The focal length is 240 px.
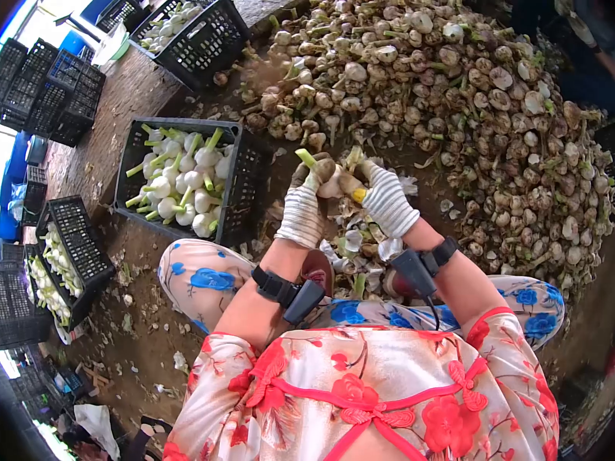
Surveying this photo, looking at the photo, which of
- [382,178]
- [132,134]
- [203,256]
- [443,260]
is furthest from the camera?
[132,134]

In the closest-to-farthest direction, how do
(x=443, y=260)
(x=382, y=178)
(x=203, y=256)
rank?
(x=443, y=260) < (x=382, y=178) < (x=203, y=256)

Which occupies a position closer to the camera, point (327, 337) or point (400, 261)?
point (327, 337)

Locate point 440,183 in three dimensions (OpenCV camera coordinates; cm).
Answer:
(38.3, -13.2, 59.7)

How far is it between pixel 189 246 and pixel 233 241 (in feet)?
0.816

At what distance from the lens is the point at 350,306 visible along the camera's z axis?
357 mm

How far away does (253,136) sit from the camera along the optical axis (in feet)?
1.708

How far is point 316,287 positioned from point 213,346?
167 mm

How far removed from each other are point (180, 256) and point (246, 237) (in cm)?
34.6

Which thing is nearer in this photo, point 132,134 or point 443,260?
point 443,260

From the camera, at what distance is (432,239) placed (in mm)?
291

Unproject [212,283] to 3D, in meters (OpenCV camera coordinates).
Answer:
(-0.147, 0.082, 0.338)

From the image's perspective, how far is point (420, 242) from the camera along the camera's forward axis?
0.296m

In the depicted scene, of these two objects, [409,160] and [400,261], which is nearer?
[400,261]

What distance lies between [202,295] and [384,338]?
0.265 m

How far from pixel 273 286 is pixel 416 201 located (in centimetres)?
49.3

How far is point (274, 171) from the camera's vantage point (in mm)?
692

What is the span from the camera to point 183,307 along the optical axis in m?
0.333

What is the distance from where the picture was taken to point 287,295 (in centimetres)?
33.2

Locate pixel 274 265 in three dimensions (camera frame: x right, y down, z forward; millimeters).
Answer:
(-46, 49, 325)

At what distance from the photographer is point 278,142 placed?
0.691 meters

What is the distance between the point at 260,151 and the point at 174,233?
304mm

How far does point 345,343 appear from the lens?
0.227 m
